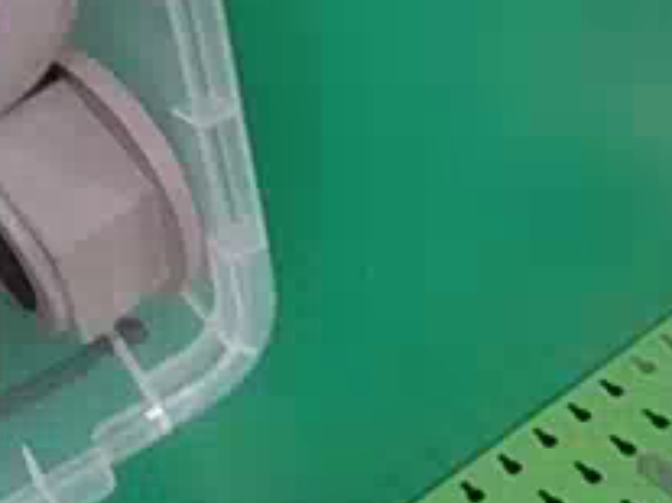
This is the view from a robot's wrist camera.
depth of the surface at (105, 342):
0.26 m
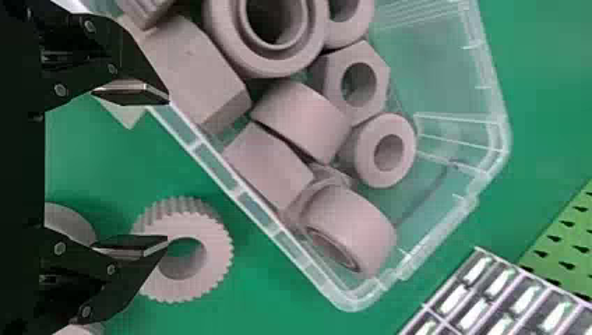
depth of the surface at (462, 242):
0.59 m
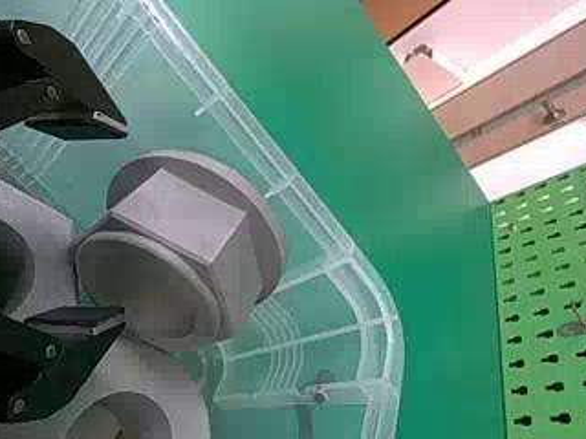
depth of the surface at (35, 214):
0.18 m
